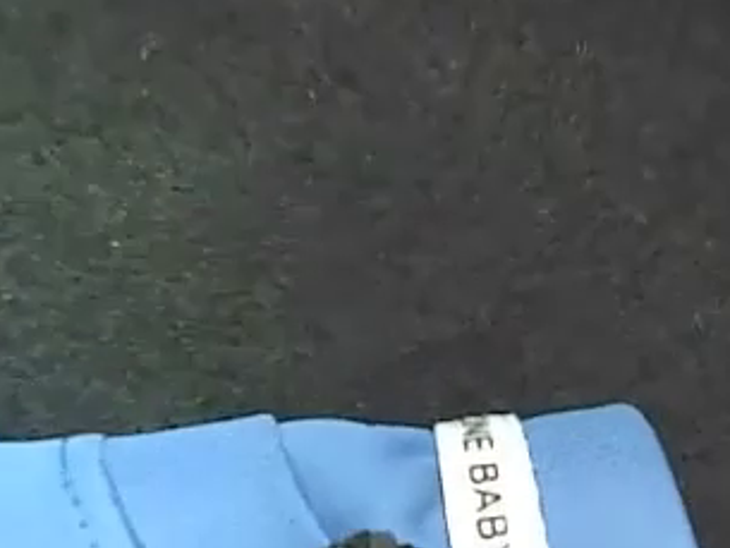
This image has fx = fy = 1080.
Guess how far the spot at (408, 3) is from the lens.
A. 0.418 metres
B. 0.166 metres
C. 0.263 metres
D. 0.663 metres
B
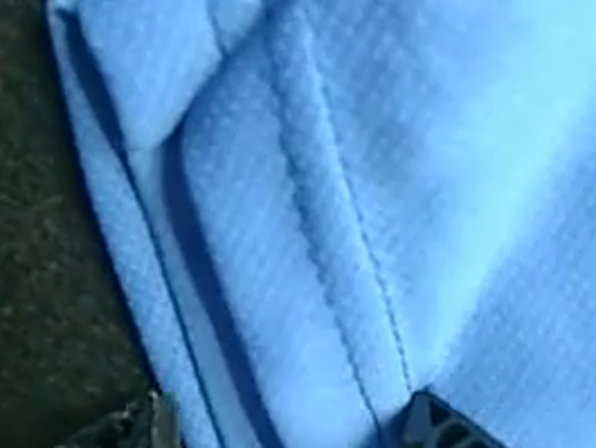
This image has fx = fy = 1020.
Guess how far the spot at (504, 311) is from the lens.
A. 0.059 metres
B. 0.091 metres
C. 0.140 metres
C
